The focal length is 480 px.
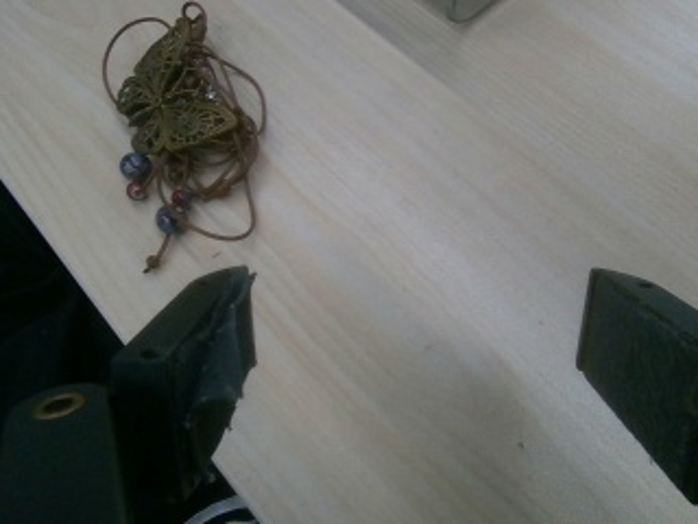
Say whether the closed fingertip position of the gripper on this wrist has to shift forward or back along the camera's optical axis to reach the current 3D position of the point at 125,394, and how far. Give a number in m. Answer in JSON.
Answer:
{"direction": "back", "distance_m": 0.047}

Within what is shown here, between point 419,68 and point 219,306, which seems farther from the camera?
point 419,68

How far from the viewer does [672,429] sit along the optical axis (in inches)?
2.76

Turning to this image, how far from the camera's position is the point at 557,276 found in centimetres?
14.2

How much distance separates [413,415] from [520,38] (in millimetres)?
141

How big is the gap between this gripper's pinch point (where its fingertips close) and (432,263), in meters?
0.038

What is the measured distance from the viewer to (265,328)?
0.145 meters

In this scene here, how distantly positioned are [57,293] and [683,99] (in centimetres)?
30.8

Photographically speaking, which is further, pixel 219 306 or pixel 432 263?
pixel 432 263

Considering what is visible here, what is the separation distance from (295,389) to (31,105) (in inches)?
5.78

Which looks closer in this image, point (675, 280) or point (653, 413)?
point (653, 413)

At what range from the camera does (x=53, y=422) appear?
62mm

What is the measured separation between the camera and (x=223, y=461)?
13.4 centimetres

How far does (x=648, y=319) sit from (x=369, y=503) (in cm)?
8.7

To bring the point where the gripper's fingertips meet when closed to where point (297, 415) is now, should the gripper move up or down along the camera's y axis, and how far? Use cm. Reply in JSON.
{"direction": "down", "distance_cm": 3.7}

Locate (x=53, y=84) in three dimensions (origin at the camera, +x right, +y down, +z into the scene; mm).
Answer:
(-112, -68, 185)

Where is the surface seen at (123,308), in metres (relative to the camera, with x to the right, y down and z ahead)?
(-0.070, 0.015, 0.151)

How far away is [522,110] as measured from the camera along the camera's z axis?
16.3cm

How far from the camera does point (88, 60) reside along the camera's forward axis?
0.615 feet

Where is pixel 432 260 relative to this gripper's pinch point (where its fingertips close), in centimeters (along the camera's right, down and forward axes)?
(1.2, -0.7, 3.5)

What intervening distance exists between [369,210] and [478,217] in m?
0.035

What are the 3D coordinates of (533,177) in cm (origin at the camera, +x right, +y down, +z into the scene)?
(6.1, -2.8, 15.4)

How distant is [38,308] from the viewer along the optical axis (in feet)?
0.863

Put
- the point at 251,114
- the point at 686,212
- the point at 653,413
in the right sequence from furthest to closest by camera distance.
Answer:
1. the point at 251,114
2. the point at 686,212
3. the point at 653,413

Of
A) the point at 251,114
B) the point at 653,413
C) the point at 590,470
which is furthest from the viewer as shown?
the point at 251,114

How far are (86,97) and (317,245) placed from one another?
10.8 cm

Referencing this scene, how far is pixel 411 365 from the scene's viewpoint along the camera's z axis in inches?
5.41
